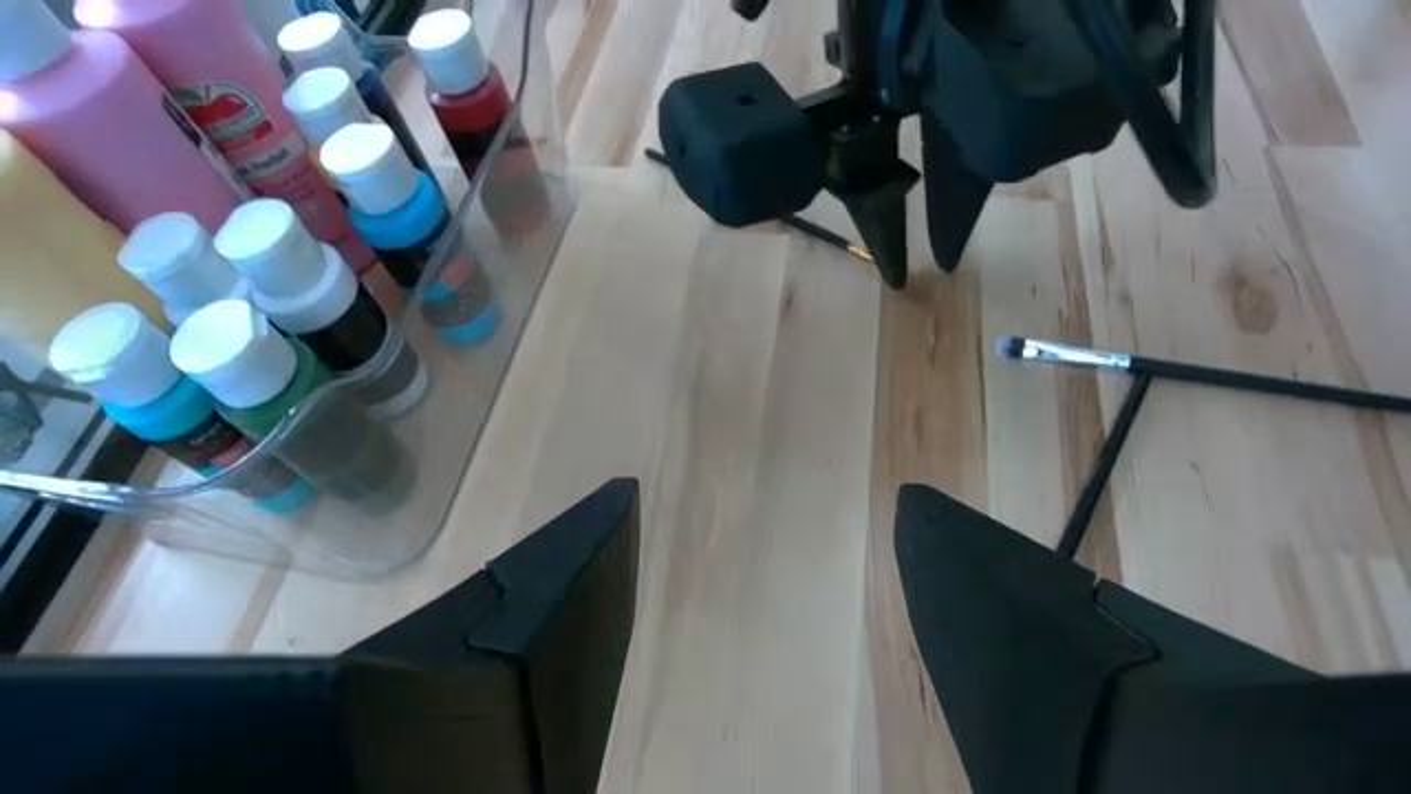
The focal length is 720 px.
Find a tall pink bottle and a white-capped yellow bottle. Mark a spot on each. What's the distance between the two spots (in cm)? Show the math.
Tall pink bottle: pixel (91, 113), depth ≈ 22.6 cm
White-capped yellow bottle: pixel (60, 274), depth ≈ 22.4 cm
Difference across the image ≈ 5.2 cm
Depth difference = 22.6 - 22.4 = 0.2 cm
Total distance = sqrt(difference across the image^2 + depth difference^2) = sqrt(5.2^2 + 0.2^2) = 5.2 cm
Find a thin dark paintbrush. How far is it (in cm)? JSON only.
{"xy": [825, 234], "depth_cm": 34.0}
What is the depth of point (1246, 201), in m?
0.326
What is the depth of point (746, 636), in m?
0.248
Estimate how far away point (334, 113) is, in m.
0.271
